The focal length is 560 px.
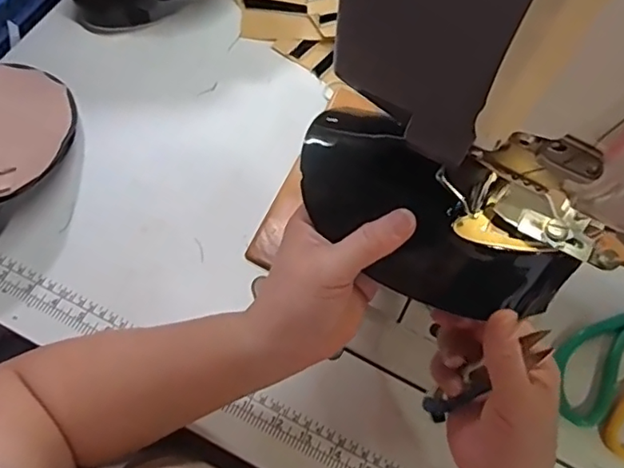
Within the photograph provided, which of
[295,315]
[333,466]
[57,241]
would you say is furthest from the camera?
[57,241]

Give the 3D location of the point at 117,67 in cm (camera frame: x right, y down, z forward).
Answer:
(-19.6, -16.8, 57.0)

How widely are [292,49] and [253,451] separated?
394mm

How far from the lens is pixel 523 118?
0.566 ft

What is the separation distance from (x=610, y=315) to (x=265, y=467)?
310mm

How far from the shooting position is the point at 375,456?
0.439 metres

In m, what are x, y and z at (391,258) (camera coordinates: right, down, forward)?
(0.046, 0.014, 0.323)

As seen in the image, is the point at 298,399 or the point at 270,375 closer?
the point at 270,375

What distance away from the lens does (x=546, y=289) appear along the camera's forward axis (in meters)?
0.343

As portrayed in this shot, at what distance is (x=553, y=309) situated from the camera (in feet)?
1.597

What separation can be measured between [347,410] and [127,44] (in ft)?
1.383

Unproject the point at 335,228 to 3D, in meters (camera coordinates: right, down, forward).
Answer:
(0.013, -0.003, 0.323)

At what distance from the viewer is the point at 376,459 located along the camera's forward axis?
43.8 centimetres

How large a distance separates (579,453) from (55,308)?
1.449ft

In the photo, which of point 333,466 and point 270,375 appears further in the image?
point 333,466

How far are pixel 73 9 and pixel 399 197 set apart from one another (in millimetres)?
448

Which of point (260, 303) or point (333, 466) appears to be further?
point (333, 466)

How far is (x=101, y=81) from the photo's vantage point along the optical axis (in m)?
0.564

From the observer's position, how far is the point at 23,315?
1.509 ft

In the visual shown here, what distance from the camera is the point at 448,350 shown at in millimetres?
357

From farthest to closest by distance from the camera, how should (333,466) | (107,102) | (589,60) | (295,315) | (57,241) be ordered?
(107,102), (57,241), (333,466), (295,315), (589,60)

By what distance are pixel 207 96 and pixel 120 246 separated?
176 millimetres

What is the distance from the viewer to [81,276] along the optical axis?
477 mm
